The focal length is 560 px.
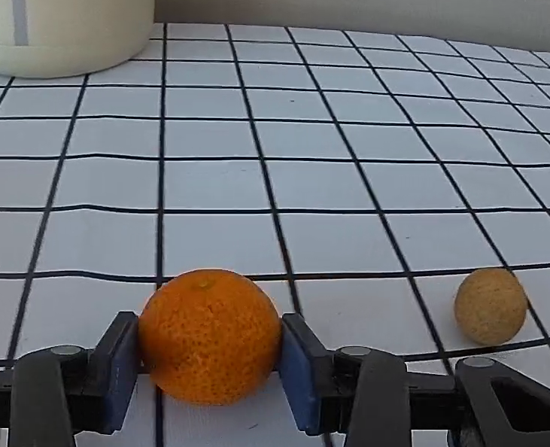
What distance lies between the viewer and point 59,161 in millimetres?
247

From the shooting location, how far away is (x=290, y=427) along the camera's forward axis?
156mm

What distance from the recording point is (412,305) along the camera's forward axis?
0.664 ft

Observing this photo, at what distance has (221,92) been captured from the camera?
319mm

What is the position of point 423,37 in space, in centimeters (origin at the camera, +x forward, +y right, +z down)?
(45.0, 13.0, -15.5)

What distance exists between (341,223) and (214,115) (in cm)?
10.4

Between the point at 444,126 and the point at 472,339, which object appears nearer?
the point at 472,339

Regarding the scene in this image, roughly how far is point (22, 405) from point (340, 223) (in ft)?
0.569

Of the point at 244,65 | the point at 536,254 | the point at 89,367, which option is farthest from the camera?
the point at 244,65

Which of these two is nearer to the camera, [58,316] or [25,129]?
[58,316]

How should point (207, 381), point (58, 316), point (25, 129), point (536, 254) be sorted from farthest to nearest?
point (25, 129) → point (536, 254) → point (58, 316) → point (207, 381)

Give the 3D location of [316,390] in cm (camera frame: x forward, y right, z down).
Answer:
(10.6, 0.8, 3.2)

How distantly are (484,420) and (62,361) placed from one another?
0.076 meters

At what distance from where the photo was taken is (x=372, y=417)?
0.267 ft

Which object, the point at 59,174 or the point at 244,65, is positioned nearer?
the point at 59,174

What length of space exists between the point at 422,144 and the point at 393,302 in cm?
12.6

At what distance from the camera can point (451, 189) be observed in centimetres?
26.8

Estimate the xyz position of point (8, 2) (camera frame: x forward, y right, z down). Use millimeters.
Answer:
(272, -147, -123)

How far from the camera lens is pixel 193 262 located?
0.206 meters

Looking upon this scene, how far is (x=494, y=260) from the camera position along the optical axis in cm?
22.8

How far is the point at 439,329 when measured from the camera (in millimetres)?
194

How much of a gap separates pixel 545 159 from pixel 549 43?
0.259 meters
